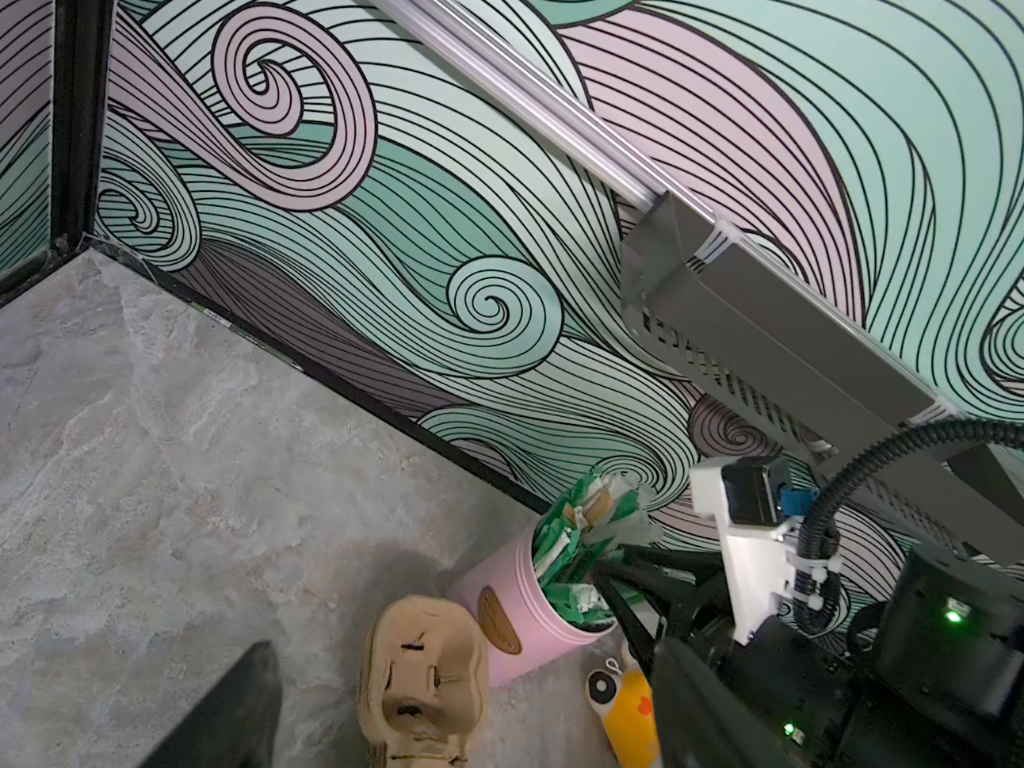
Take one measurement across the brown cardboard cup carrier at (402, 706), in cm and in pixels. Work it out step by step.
Physical size ≈ 10.9 cm
Endpoints: (357, 706), (487, 707)
Size in the image = √((487 - 357)² + (707 - 706)²) = 130 px
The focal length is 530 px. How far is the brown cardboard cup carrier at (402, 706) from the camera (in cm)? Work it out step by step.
Depth = focal length × physical size / size in the image = 530 × 10.9 / 130 = 44.4 cm
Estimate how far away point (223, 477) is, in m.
0.51
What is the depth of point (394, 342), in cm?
64.1
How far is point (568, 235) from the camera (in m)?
0.52
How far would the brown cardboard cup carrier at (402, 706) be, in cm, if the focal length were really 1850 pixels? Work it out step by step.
Depth = focal length × physical size / size in the image = 1850 × 10.9 / 130 = 155.1 cm
